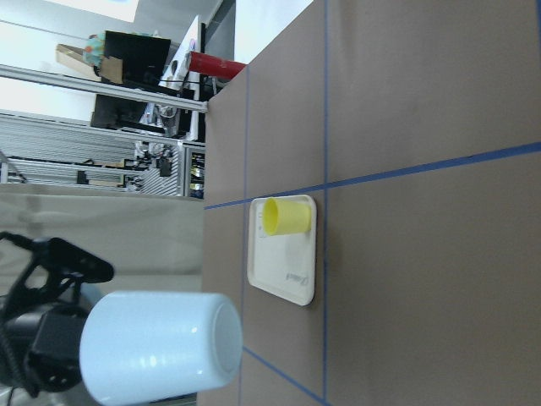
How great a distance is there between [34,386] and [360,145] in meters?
0.542

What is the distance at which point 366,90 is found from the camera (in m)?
0.652

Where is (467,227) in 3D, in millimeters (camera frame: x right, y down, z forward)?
(234, 31, 467)

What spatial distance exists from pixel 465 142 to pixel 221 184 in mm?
912

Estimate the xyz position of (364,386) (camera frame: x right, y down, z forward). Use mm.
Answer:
(146, 290, 611)

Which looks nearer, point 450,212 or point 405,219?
point 450,212

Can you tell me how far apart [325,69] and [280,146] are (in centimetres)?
22.2

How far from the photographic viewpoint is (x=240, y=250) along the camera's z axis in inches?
43.61

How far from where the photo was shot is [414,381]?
524mm

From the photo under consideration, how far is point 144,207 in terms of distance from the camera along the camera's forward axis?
1.878 meters

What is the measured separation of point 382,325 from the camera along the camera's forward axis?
0.584 meters

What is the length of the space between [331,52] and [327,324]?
512 mm

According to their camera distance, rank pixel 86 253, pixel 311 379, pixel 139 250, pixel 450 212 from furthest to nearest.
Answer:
1. pixel 139 250
2. pixel 311 379
3. pixel 450 212
4. pixel 86 253

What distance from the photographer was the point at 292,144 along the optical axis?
2.849 feet

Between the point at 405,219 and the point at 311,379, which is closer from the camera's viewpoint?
the point at 405,219

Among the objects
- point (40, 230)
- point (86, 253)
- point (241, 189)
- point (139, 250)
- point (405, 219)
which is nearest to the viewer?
point (86, 253)

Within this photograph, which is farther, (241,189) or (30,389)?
(241,189)

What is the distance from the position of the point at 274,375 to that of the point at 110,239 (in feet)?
3.999

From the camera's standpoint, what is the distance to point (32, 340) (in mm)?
337

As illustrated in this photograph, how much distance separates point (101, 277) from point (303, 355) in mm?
490

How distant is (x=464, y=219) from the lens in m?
0.472

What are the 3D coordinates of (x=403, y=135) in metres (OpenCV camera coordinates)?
(0.193, -0.096, 0.571)

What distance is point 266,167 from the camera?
0.984m
